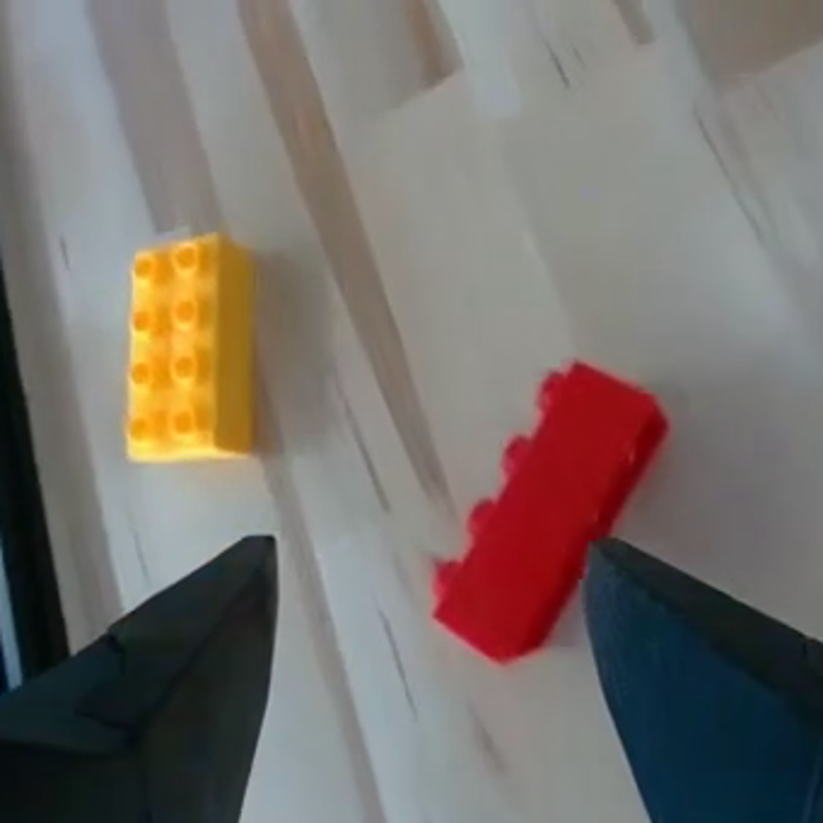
Suppose the yellow block at <189, 346> and the red block at <551, 505> trade spots. Would the yellow block at <189, 346> then be the one farther right in the image? Yes
From which side should air be blown at the yellow block at <189, 346> to move it away from the photo's middle, left or right? Right
